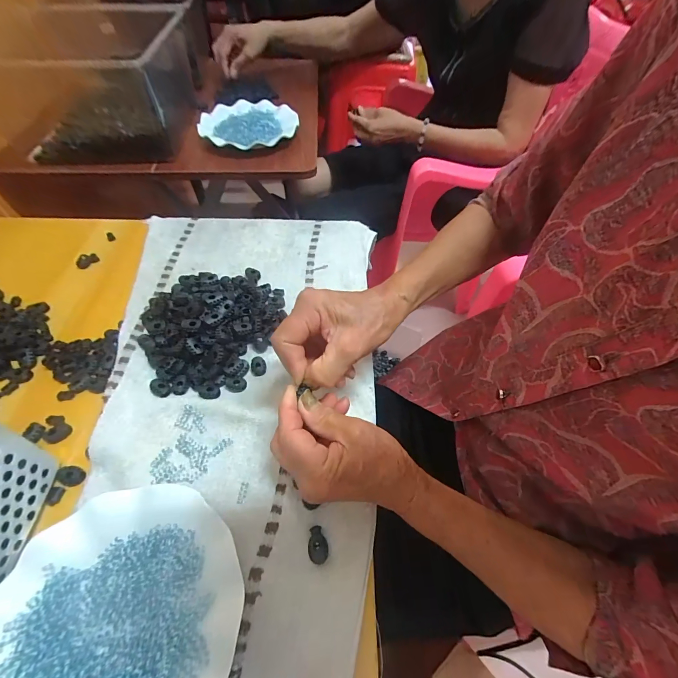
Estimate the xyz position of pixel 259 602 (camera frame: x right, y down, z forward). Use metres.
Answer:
(-0.063, 0.214, 0.256)

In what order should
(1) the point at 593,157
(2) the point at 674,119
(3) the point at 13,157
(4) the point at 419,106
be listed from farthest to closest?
(4) the point at 419,106
(3) the point at 13,157
(1) the point at 593,157
(2) the point at 674,119

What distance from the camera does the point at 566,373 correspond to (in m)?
0.23

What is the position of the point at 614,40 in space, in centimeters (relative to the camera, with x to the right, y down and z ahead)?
(58.2, -62.5, 69.6)

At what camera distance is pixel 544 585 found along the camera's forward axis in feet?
0.77

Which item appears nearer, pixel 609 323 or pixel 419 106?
pixel 609 323

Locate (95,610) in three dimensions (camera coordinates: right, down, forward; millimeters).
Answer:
(-185, 208, 246)

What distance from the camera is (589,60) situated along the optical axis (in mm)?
706

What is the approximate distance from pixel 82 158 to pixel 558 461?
0.83m

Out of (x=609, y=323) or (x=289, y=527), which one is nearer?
(x=609, y=323)

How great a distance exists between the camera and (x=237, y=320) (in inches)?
15.68

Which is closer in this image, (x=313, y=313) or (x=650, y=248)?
(x=650, y=248)

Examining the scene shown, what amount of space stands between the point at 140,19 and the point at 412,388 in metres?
0.88

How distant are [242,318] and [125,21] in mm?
724

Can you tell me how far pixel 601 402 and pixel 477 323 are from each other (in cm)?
23.9

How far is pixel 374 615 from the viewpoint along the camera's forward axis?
25.3cm

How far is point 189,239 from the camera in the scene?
526 millimetres

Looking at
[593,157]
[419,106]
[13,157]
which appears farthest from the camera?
[419,106]

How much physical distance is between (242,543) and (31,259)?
0.51 m

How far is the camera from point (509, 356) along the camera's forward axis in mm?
281

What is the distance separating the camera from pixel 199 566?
0.26m

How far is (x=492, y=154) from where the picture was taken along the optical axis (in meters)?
0.71

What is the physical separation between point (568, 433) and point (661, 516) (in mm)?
70
